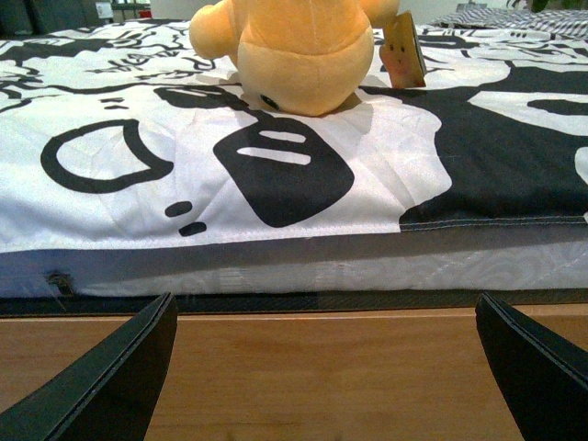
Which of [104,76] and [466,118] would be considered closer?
[466,118]

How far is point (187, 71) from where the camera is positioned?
46.7 cm

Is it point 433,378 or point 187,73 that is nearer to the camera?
point 433,378

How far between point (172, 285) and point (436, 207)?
174mm

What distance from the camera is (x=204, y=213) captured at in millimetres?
210

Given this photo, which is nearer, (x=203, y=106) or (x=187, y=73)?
(x=203, y=106)

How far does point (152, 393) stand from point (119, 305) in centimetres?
19.3

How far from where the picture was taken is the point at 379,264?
0.237 meters

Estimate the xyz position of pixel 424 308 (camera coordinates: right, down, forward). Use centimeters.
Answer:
(9.2, 5.9, 25.8)

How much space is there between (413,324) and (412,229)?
79 millimetres

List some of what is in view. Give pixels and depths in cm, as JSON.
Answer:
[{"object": "tan tag", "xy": [405, 47], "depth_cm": 34.2}]

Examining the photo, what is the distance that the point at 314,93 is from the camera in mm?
251

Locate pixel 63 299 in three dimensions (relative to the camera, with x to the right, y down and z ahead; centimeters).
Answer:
(-16.0, 5.2, 25.2)

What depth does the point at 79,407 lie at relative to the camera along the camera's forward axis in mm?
62

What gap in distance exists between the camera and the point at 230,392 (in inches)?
11.07

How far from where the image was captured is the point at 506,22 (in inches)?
43.25

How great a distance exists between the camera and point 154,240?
0.689ft
